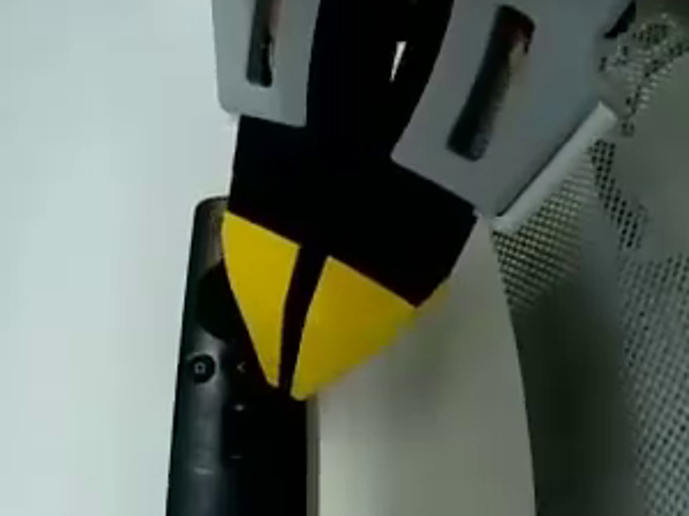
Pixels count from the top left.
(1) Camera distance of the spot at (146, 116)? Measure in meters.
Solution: Looks like 0.209 meters.
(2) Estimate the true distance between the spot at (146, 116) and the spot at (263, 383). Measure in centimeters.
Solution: Looks like 14.9 centimeters.
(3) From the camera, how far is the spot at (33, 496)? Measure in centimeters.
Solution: The depth is 10.7 centimeters.
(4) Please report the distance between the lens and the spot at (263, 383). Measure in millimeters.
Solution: About 124 millimeters from the camera.
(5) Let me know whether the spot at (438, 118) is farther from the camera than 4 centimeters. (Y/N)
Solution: Y
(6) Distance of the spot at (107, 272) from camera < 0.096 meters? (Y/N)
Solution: N
